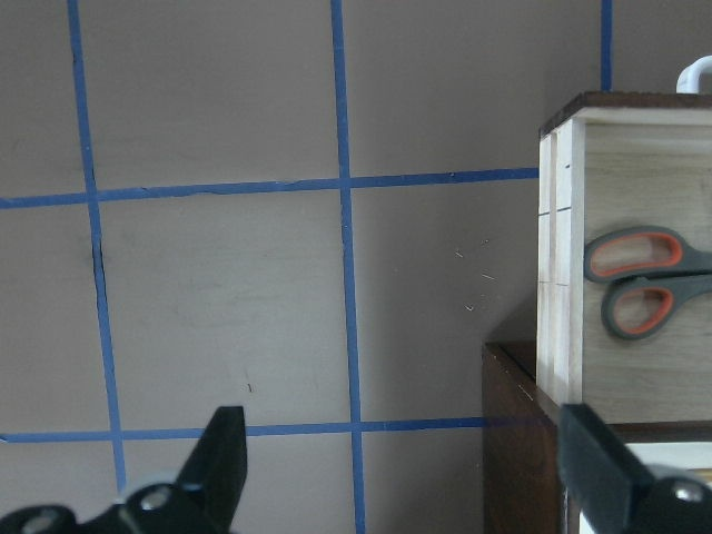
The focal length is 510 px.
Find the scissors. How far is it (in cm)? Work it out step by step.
Pixel: (653, 272)
Endpoints: (633, 227), (669, 319)
Size in the image = √((669 - 633)² + (319 - 227)²) = 99 px
Actual size ≈ 7.0 cm
Distance = focal length · actual size / size in the image = 510 · 7.0 / 99 = 36.1 cm
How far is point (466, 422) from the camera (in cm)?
49.6
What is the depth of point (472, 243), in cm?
48.5
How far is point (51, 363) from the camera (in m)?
0.507
